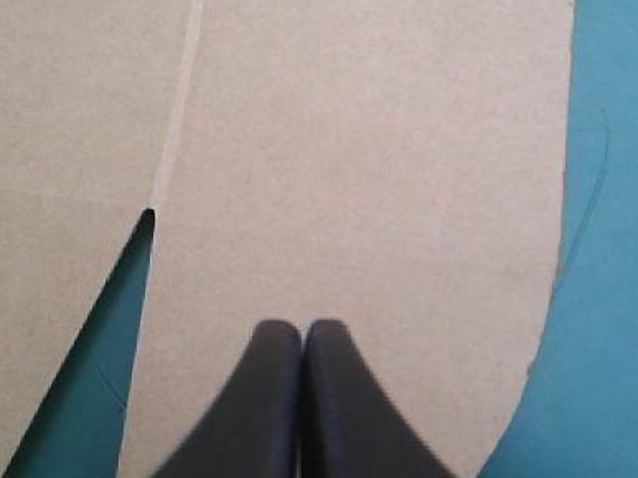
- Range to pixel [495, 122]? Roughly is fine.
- 8 in
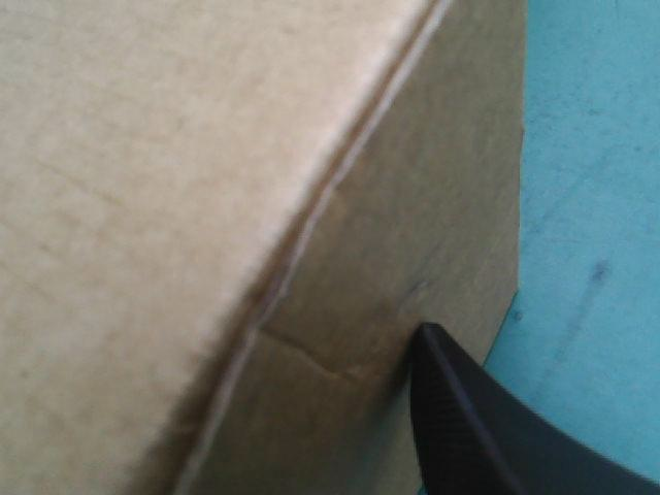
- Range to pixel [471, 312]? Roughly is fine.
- 6 in
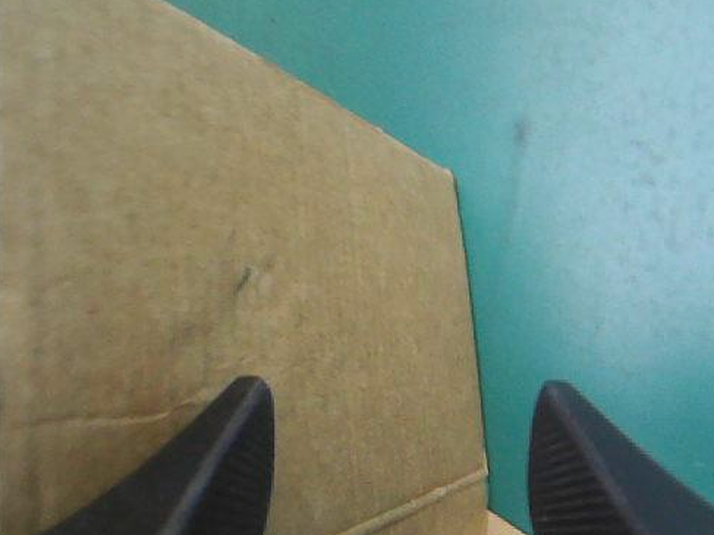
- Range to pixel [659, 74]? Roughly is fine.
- 9 in
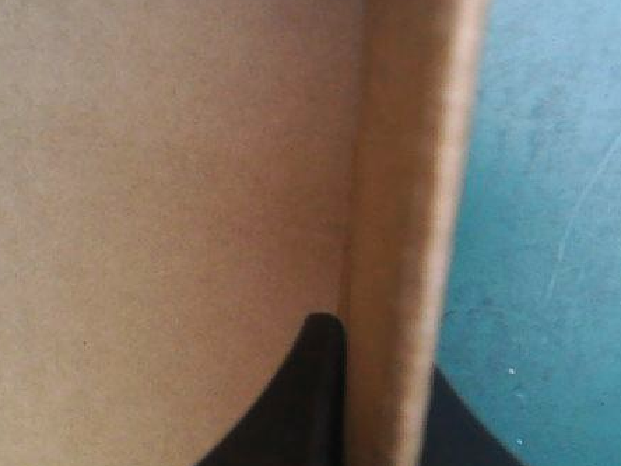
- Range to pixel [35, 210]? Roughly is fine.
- 7 in
